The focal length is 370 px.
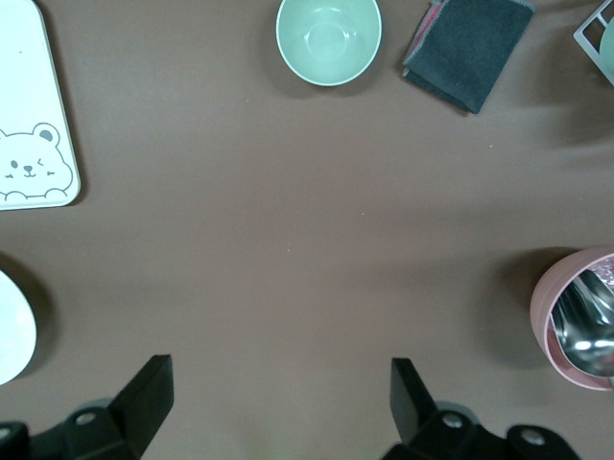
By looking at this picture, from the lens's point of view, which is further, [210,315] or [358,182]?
[210,315]

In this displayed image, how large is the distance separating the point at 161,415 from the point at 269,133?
16.37 inches

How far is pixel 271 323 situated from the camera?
1.872 feet

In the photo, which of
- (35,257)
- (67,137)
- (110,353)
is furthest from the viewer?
(110,353)

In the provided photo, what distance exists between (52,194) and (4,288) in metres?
0.161

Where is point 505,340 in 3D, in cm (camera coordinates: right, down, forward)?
(30.8, 17.2, 58.0)

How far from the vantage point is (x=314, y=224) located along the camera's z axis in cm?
53.4

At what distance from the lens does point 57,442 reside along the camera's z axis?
97mm

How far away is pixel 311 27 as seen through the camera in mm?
465

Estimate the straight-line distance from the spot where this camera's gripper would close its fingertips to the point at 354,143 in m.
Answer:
0.394

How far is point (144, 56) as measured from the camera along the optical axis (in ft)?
1.570

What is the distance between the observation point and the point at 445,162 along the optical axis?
0.513 metres

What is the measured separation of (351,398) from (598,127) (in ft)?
1.761

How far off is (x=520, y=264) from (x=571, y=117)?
8.43 inches

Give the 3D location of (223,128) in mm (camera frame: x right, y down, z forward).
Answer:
(-117, -139, 501)

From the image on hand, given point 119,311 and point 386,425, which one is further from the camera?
point 386,425

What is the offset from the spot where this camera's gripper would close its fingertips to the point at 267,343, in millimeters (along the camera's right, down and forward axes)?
(-55, 115, 415)

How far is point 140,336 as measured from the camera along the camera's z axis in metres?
0.575

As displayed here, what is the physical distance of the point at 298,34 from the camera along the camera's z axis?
463mm

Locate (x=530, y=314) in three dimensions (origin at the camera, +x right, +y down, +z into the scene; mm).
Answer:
(341, 129, 569)

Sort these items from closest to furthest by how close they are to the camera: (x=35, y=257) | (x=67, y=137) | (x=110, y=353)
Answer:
1. (x=67, y=137)
2. (x=35, y=257)
3. (x=110, y=353)

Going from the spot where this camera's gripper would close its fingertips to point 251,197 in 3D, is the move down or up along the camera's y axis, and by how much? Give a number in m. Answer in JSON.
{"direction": "up", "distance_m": 0.107}

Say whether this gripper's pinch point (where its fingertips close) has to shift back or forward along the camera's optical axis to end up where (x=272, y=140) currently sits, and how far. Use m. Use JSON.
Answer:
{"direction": "forward", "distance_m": 0.342}

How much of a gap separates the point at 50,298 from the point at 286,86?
0.472 m

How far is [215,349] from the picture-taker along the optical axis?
1.906ft

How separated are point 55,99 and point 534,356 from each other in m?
0.798
